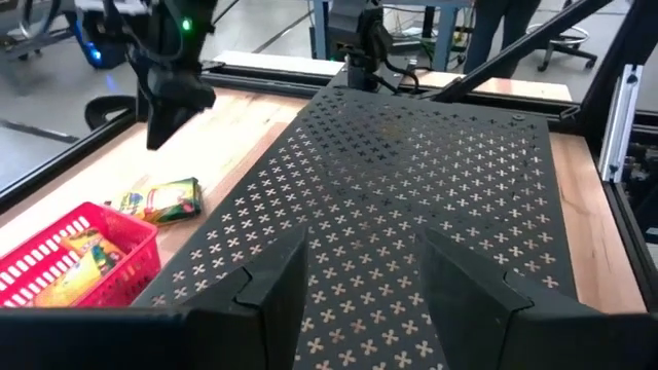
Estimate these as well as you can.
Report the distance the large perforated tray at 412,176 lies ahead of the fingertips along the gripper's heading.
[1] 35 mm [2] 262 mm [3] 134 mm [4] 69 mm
3
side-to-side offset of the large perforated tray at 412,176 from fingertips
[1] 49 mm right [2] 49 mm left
1
